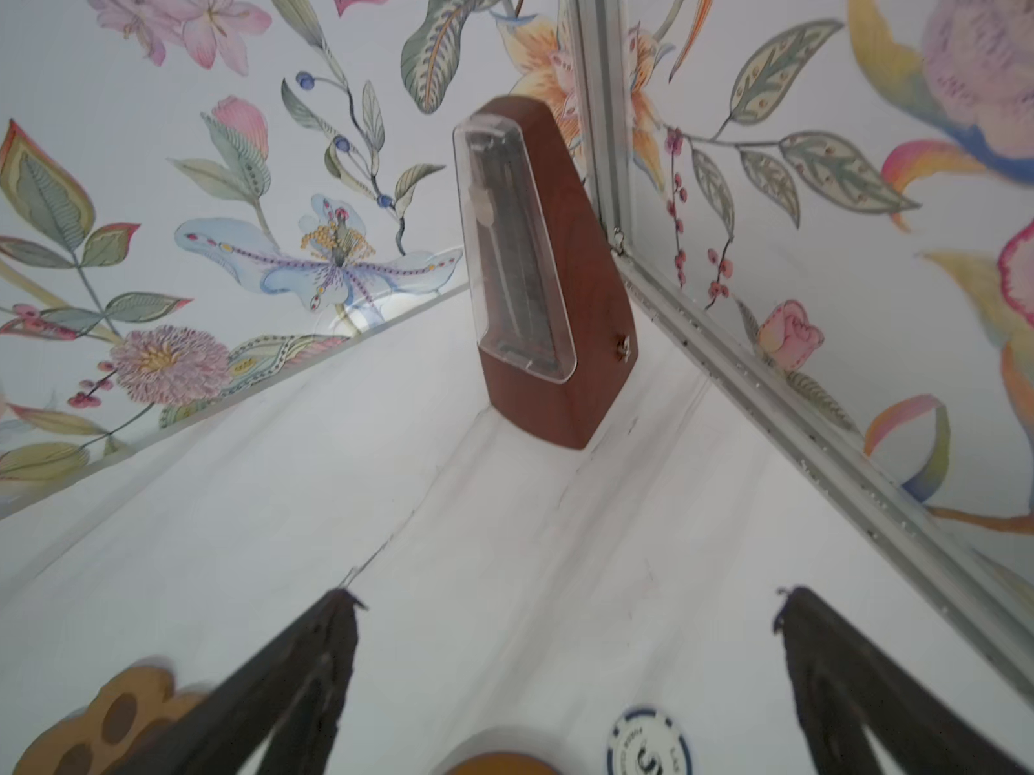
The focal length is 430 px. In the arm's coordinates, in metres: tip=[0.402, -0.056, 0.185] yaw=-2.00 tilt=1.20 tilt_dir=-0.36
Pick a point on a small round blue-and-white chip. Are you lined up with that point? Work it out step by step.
Small round blue-and-white chip: at (645, 741)
Where the gripper would land if lowered vertically: (620, 706)
Gap right in the image ≈ 0.011 m
Gap up in the image ≈ -0.014 m
Image right, in the arm's axes = (cos(yaw), sin(yaw)) = (cos(-2.00), sin(-2.00)) = (-0.416, -0.909)
Image up, in the arm's axes = (-sin(yaw), cos(yaw)) = (0.909, -0.416)
Move = gap right × image right + gap up × image up = 0.011 × (-0.416, -0.909) + (-0.014) × (0.909, -0.416) = (-0.017, -0.004) m
Target = tip + move = (0.402, -0.056) + (-0.017, -0.004) = (0.385, -0.060) m
Length of the move = √((-0.017)² + (-0.004)²) = 0.017 m
Lined up (within 0.02 m)? 0.017 < 0.02, so yes
